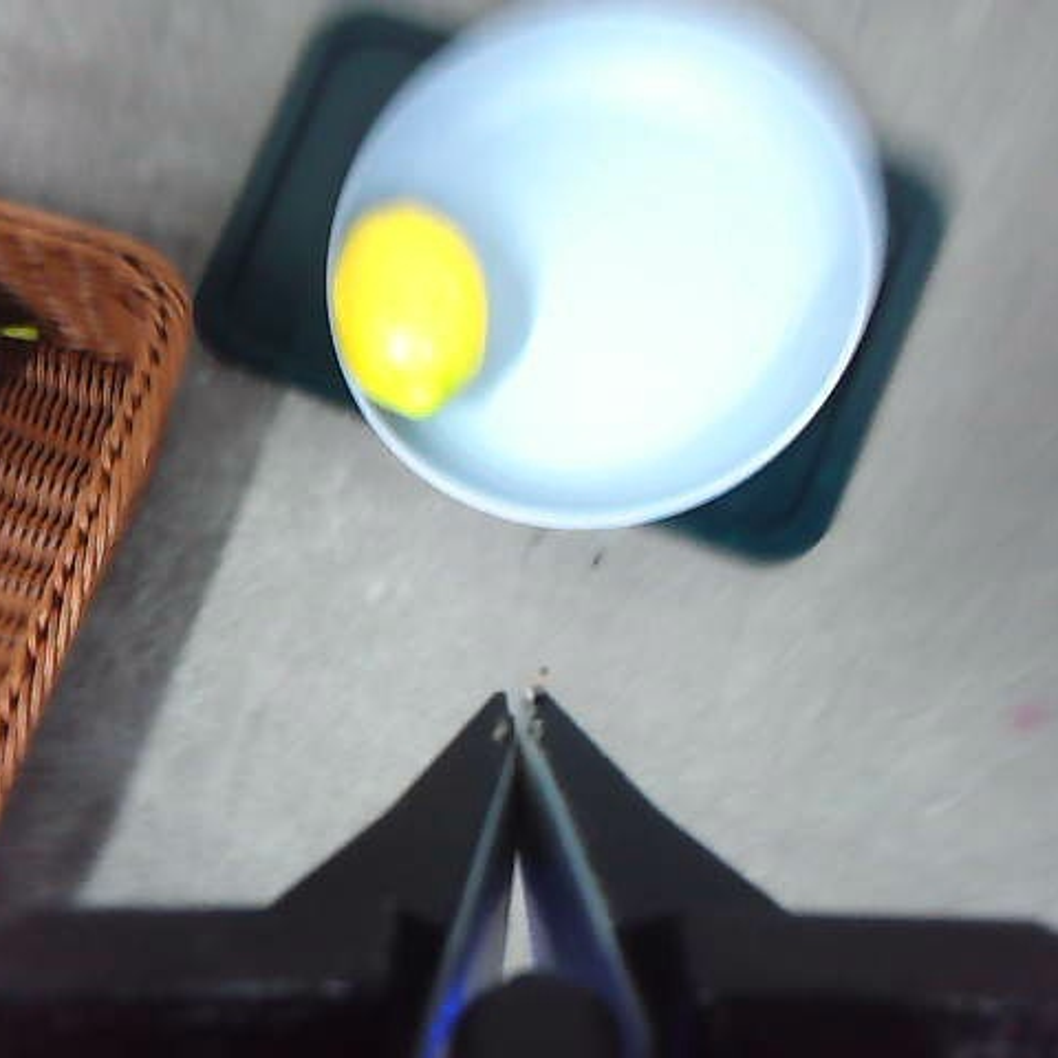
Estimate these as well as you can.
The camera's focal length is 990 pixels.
To grasp the lemon seen at [406, 285], what opening width is needed? In millimetres, please.
Answer:
I'd put it at 54 millimetres.
Please compare the lemon seen at [406, 285] and the black tray seen at [261, 307] and say which is nearer to the camera.
Answer:
Pretty sure it's the lemon.
